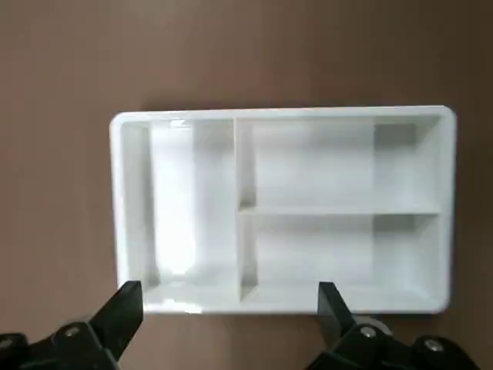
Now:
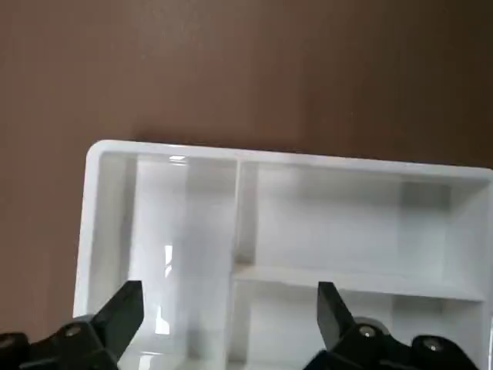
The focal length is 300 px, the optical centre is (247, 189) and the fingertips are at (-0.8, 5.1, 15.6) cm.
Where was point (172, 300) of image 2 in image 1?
[192, 241]
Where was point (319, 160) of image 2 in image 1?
[302, 112]
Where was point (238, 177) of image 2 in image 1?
[235, 133]
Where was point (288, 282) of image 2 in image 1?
[287, 215]
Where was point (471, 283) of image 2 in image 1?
[432, 199]
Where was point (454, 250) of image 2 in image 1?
[419, 176]
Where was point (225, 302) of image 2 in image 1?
[234, 240]
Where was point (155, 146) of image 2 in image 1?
[164, 113]
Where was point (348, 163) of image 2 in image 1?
[327, 111]
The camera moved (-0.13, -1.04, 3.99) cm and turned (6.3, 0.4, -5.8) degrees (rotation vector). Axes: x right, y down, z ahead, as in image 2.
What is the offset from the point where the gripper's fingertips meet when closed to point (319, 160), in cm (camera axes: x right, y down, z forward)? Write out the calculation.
Same point in image 1: (302, 112)
Lens distortion: small
Without the rotation = (302, 112) rotated by (-6.3, -0.4, 5.8) degrees = (304, 152)
Disparity in x = 304 - 319 = -15 px
Pixels from centre = 304 - 247 = 57 px
Depth = (focal length · move right - pixels from centre · move ahead) / disparity = (300 · (-0.13) - 57 · 3.99) / (-15) = (-39 - 227.43) / (-15) = -266.43 / (-15) = 17.8 cm
Right of the camera = (x - centre x) · depth / focal length = (319 - 247) · 17.8 / 300 = 4.3 cm
Down from the camera = (y - centre y) · depth / focal length = (160 - 189) · 17.8 / 300 = -1.7 cm
From the fingertips = (right, down, depth) - fingertips = (4.3, -1.7, 17.8) - (-0.8, 5.1, 15.6) = (5.1, -6.8, 2.2) cm
Would the fingertips close on that exact spot? no
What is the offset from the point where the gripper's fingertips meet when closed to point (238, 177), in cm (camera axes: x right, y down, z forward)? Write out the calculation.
Same point in image 1: (235, 133)
Lens distortion: small, but the shift is too small to rely on once the turn is undone
Estimated depth ≈ 19.5 cm
Right of the camera = (x - centre x) · depth / focal length = (238 - 247) · 19.5 / 300 = -0.6 cm
Down from the camera = (y - centre y) · depth / focal length = (177 - 189) · 19.5 / 300 = -0.8 cm
From the fingertips = (right, down, depth) - fingertips = (-0.6, -0.8, 19.5) - (-0.8, 5.1, 15.6) = (0.2, -5.9, 3.9) cm
Would the fingertips close on that exact spot? no
